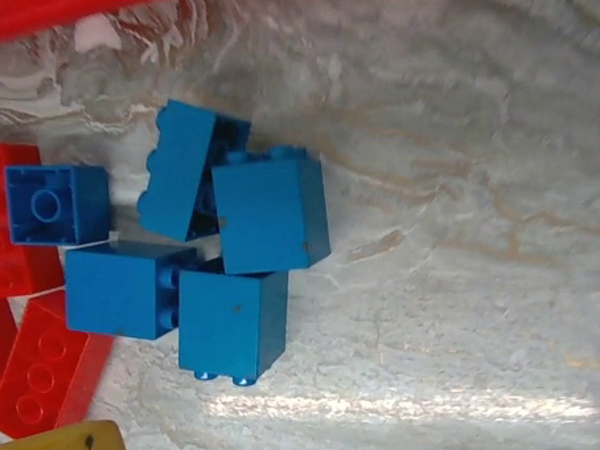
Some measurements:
Prompt: side-to-side offset of the blue legos at x=264, y=219 from fingertips
a) 36 millimetres left b) 36 millimetres right
Response: a)

Prompt: How far is the blue legos at x=264, y=219 from the tool's pointing line, up or down, in the wrist camera image?
Response: 5 millimetres up

Prompt: From this vantage point, how far off is the blue legos at x=264, y=219?
a) 430 millimetres b) 665 millimetres c) 179 millimetres d) 278 millimetres
Response: c)

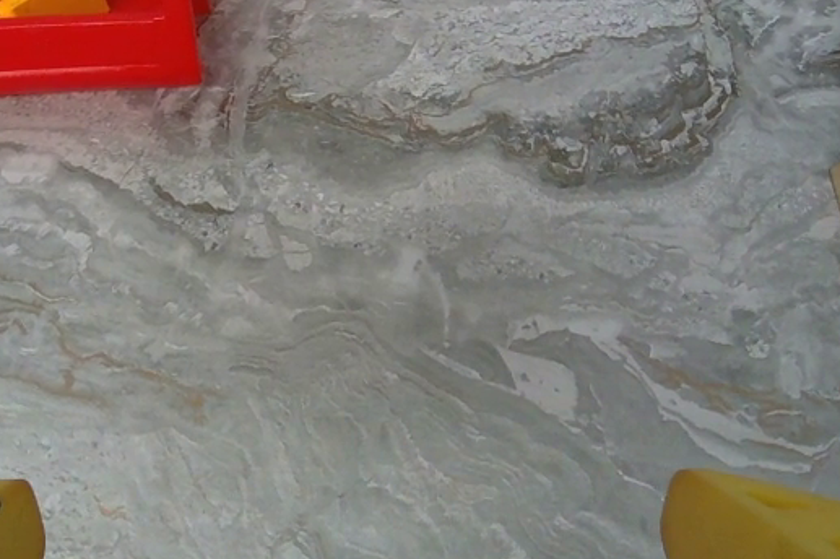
Prompt: side-to-side offset of the tray at x=36, y=52 from fingertips
a) 121 millimetres right b) 121 millimetres left
Response: b)

Prompt: How far is the tray at x=36, y=52 from the tool's pointing line, up or down, in the wrist camera image?
a) 43 millimetres up b) 43 millimetres down
Response: a)

Prompt: From this vantage point, how far off is the tray at x=36, y=52?
a) 246 millimetres b) 144 millimetres
Response: a)

